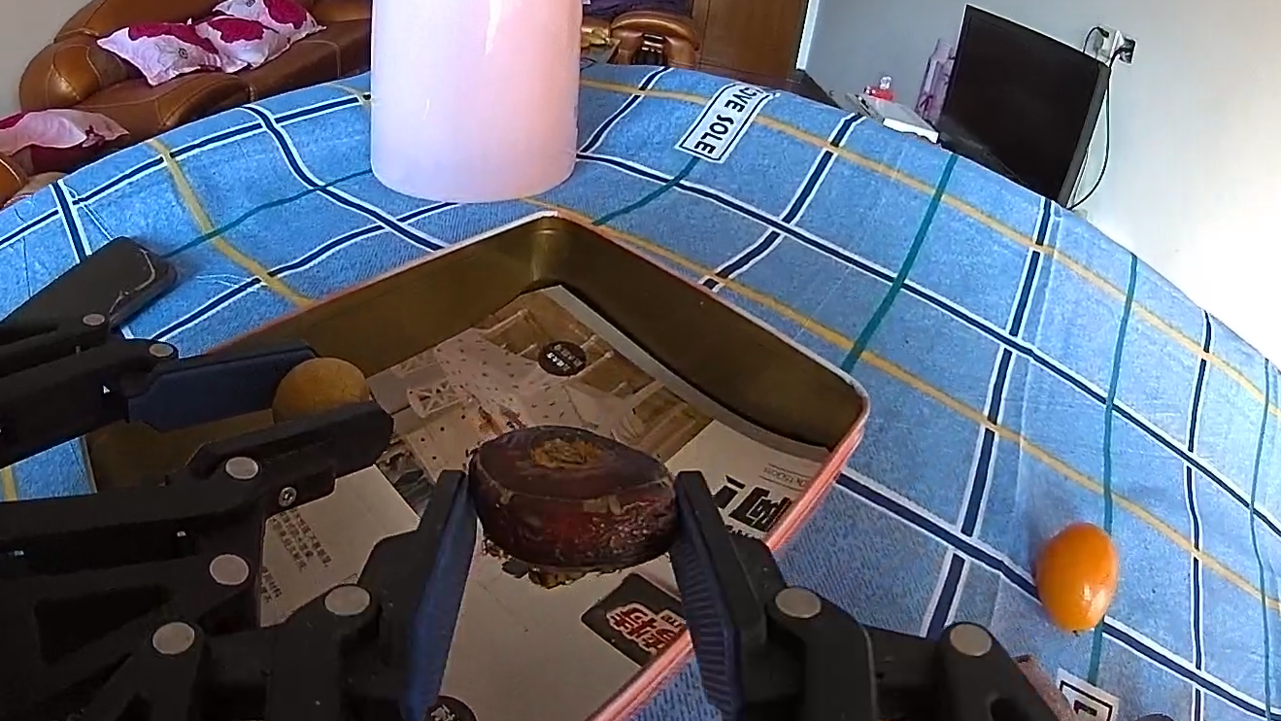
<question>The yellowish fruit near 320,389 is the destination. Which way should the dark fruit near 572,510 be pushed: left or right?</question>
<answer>left</answer>
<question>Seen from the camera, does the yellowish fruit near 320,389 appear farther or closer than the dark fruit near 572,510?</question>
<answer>farther</answer>
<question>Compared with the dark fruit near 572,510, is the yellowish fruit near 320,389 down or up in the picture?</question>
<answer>up</answer>
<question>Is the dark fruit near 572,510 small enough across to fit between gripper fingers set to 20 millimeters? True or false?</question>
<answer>false</answer>
